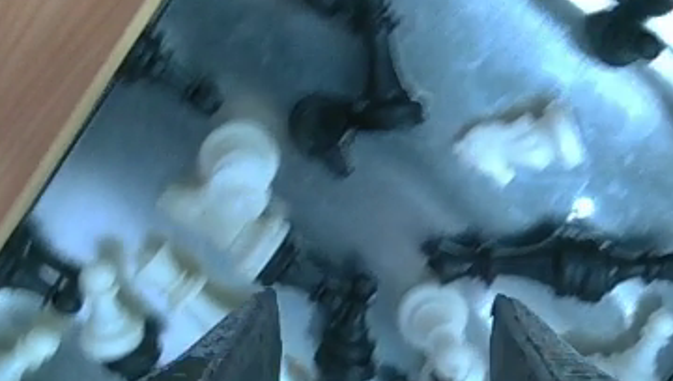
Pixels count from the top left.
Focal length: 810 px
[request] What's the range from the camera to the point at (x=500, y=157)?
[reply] 211 mm
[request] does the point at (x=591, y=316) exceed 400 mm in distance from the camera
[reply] No
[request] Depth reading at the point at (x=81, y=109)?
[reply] 210 mm
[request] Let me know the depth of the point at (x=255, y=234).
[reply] 206 mm
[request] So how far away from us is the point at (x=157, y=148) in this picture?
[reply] 216 mm
